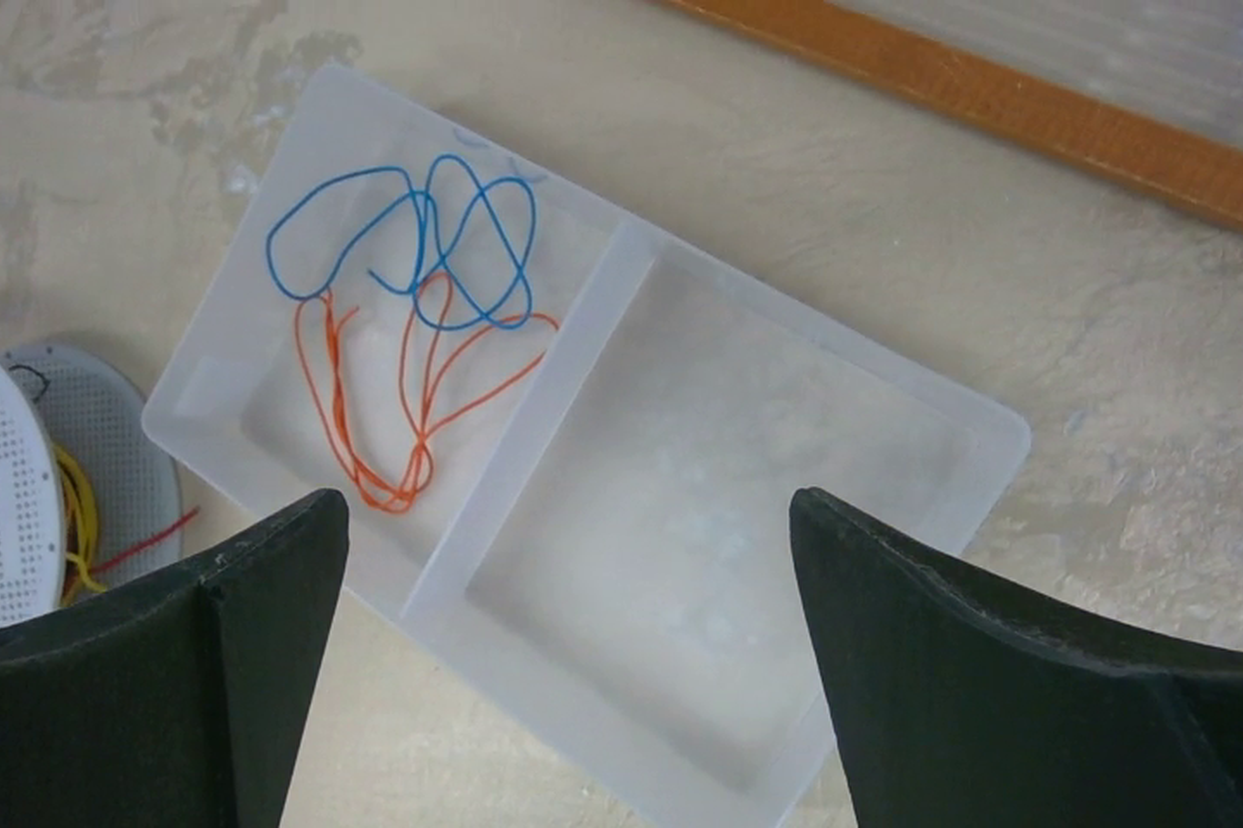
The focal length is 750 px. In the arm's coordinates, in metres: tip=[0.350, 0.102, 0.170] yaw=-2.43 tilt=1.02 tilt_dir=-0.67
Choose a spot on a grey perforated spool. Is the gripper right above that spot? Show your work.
Grey perforated spool: pixel (90, 404)
Where the gripper would land: (690, 500)
Offset right in the picture ≈ -0.314 m
Offset up in the picture ≈ 0.051 m
Picture right, in the arm's axes = (cos(yaw), sin(yaw)) = (cos(-2.43), sin(-2.43)) = (-0.757, -0.653)
Picture up, in the arm's axes = (-sin(yaw), cos(yaw)) = (0.653, -0.757)
Move = offset right * picture right + offset up * picture up = -0.314 * (-0.757, -0.653) + 0.051 * (0.653, -0.757) = (0.271, 0.166) m
New position = tip + move = (0.350, 0.102) + (0.271, 0.166) = (0.621, 0.268) m
Length of the move = sqrt(0.271^2 + 0.166^2) = 0.318 m
Lined up (within 0.02 m)? 0.318 >= 0.02, so no
